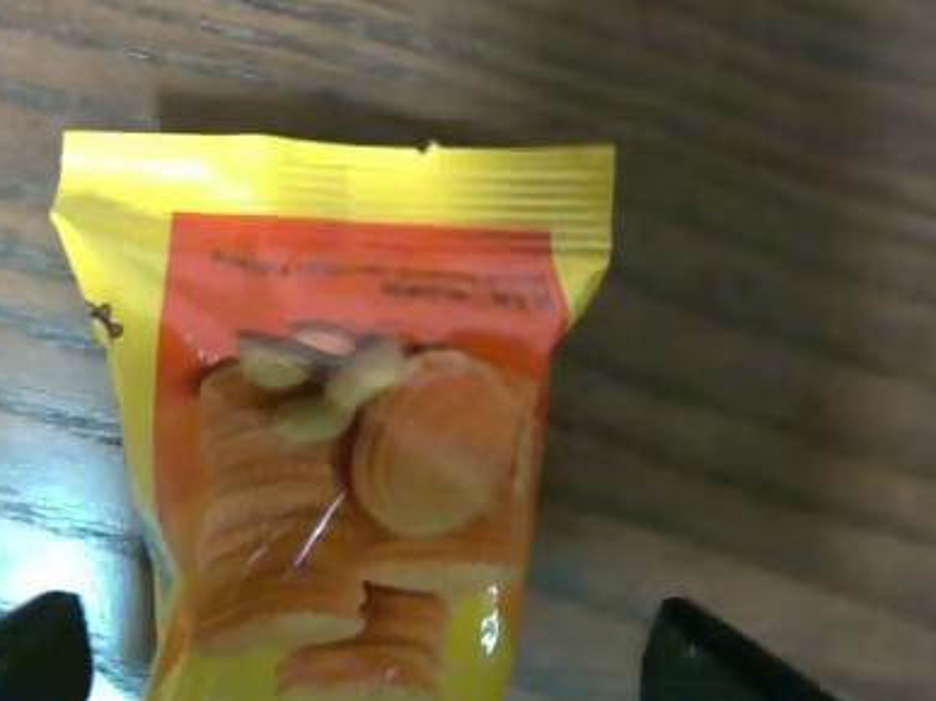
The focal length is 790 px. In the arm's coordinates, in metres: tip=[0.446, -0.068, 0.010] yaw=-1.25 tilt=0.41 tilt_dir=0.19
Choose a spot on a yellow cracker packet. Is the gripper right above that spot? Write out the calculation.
Yellow cracker packet: at (356, 407)
Where the gripper would land: (354, 635)
Offset right in the image ~ -0.001 m
Offset up in the image ~ 0.029 m
Image right, in the arm's axes = (cos(yaw), sin(yaw)) = (cos(-1.25), sin(-1.25)) = (0.315, -0.949)
Image up, in the arm's axes = (-sin(yaw), cos(yaw)) = (0.949, 0.315)
Move = offset right * image right + offset up * image up = -0.001 * (0.315, -0.949) + 0.029 * (0.949, 0.315) = (0.027, 0.010) m
Goal = tip + move = (0.446, -0.068) + (0.027, 0.010) = (0.473, -0.058) m
Distance to move = sqrt(0.027**2 + 0.010**2) = 0.029 m
Lined up (within 0.02 m)? 0.029 >= 0.02, so no
